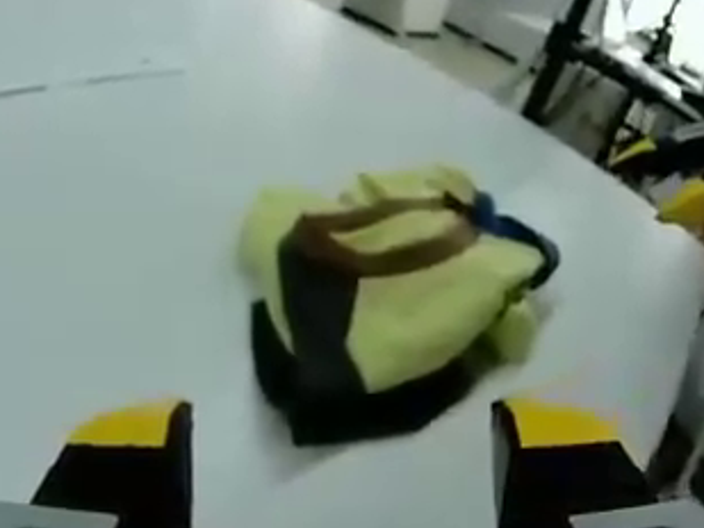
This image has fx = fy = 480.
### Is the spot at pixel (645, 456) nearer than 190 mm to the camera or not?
No.

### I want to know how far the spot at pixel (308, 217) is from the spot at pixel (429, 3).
4383 mm or so.

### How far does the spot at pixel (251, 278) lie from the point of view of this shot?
The camera is 289 mm from the spot at pixel (251, 278).

